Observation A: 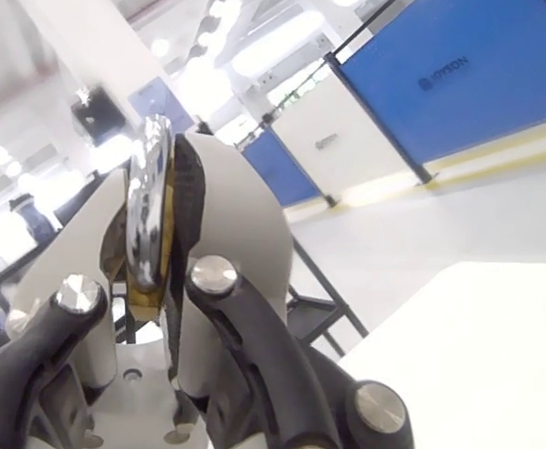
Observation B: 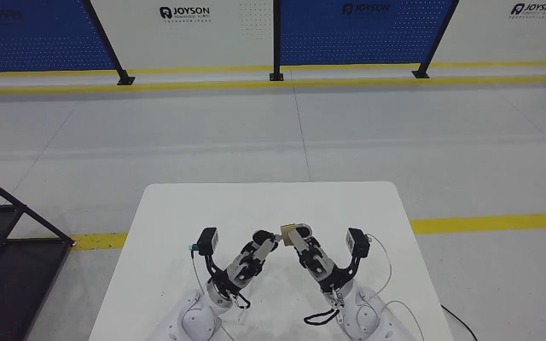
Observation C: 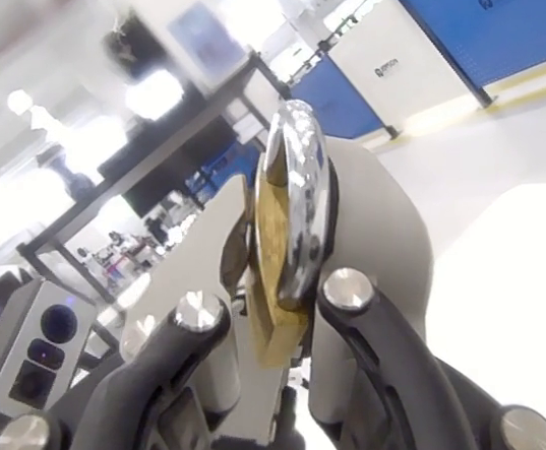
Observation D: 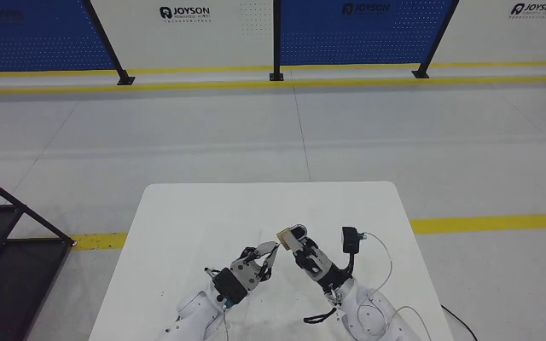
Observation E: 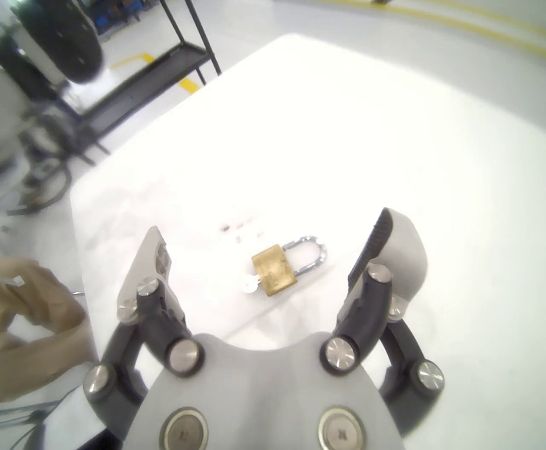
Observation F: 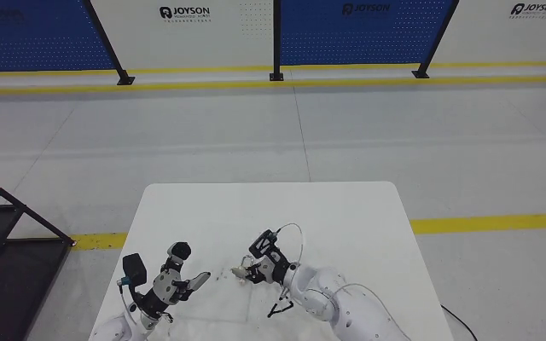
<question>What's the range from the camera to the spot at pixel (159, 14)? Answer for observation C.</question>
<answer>3.70 metres.</answer>
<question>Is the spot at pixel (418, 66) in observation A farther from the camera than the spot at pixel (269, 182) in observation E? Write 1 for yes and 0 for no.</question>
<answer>1</answer>
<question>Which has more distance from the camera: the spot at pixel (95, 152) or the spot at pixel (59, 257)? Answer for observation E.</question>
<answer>The spot at pixel (95, 152).</answer>
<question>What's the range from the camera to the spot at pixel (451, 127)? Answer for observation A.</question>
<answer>3.00 metres.</answer>
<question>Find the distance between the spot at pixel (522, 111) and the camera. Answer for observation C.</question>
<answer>2.74 metres.</answer>
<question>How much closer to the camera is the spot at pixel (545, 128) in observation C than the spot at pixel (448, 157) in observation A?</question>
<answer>0.86 metres.</answer>
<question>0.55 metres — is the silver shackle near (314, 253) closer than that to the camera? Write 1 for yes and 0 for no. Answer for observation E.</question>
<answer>1</answer>
